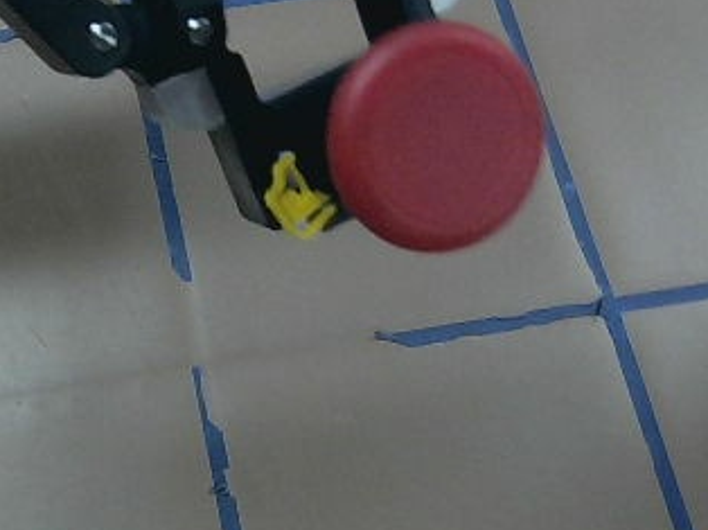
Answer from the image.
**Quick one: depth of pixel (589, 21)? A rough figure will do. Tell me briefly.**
Pixel (589, 21) sits about 703 mm away.

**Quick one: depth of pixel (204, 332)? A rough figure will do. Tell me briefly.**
Pixel (204, 332) sits about 585 mm away.

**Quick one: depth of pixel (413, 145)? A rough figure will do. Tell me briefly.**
Pixel (413, 145) sits about 201 mm away.

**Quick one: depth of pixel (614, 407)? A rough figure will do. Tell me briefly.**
Pixel (614, 407) sits about 598 mm away.

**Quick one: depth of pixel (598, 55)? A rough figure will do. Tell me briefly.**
Pixel (598, 55) sits about 693 mm away.

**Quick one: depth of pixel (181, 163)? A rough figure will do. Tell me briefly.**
Pixel (181, 163) sits about 626 mm away.

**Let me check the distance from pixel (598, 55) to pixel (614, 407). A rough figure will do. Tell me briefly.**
233 mm

